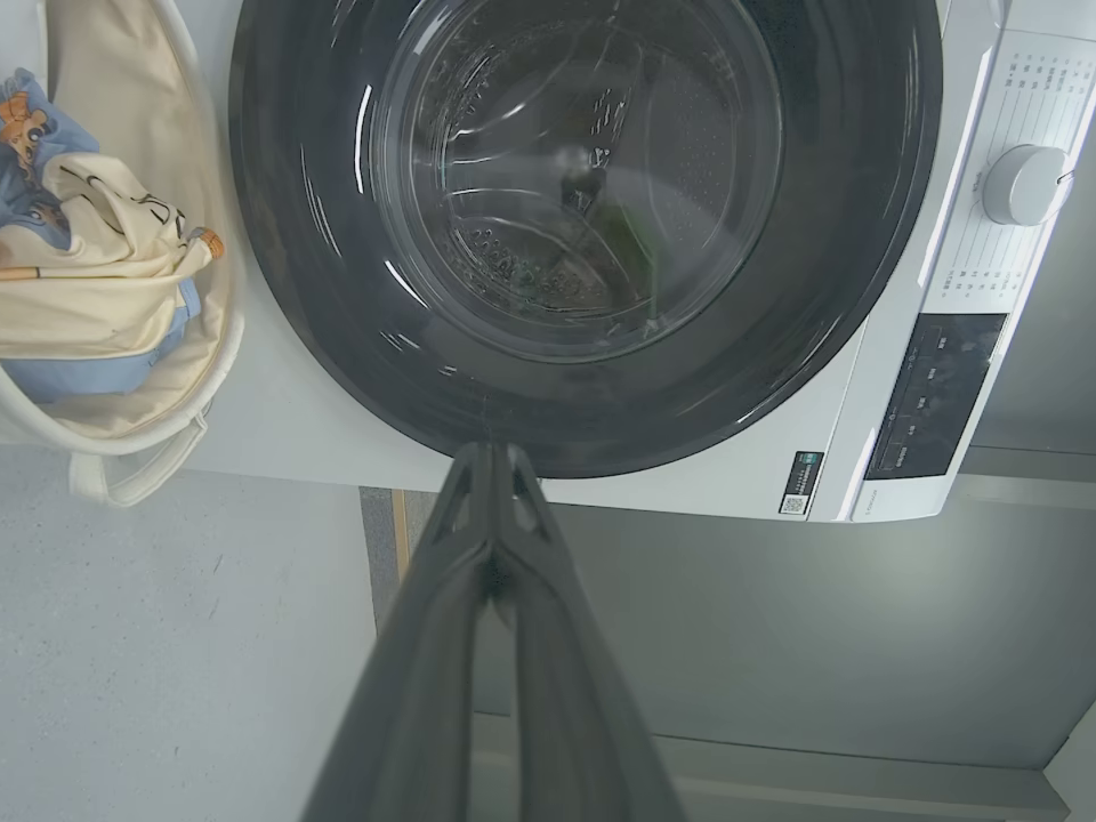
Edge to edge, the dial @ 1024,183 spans 5.4 cm.
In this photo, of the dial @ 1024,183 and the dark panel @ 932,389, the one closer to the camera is the dial.
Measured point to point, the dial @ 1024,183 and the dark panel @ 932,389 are 17.0 cm apart.
